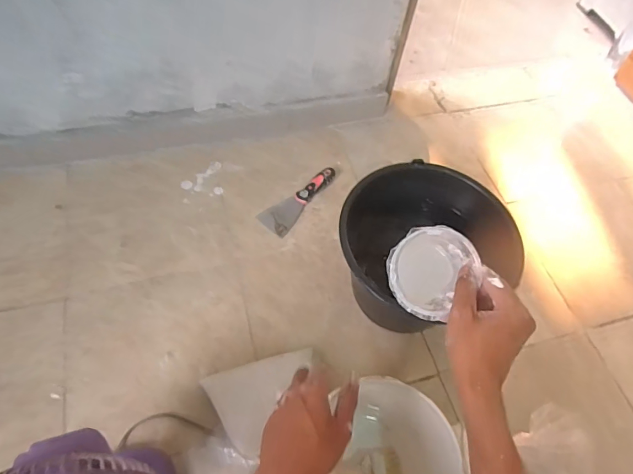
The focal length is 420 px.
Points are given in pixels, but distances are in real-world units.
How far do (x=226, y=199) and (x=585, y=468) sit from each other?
76.0cm

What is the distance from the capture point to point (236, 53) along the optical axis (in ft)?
2.57

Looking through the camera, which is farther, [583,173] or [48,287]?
[583,173]

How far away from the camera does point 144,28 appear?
696 mm

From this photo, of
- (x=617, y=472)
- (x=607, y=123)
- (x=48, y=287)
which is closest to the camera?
(x=617, y=472)

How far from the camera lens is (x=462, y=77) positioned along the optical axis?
1.14 m

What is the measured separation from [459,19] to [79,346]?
1.39 meters

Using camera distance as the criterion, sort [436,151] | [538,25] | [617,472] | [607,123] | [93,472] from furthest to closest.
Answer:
[538,25]
[607,123]
[436,151]
[617,472]
[93,472]

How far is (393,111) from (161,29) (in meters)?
0.54

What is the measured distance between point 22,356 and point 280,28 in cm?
70.6

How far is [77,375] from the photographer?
0.67 metres

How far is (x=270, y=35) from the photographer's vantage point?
773 mm

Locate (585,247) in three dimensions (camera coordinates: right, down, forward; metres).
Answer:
(0.549, 0.021, 0.862)

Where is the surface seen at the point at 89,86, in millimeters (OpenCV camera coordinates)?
(-402, -267, 749)

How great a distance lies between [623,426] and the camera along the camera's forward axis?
0.69 metres

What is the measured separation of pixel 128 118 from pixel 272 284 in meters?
0.43

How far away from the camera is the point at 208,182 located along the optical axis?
86.9cm

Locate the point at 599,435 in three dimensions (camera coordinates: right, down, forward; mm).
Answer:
(445, 312, 666)

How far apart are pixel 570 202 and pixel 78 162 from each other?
1032 mm

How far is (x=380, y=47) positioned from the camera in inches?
34.75

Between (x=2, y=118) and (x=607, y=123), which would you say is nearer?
(x=2, y=118)

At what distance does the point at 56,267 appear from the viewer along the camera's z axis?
0.74 m

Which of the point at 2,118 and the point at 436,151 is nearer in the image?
the point at 2,118
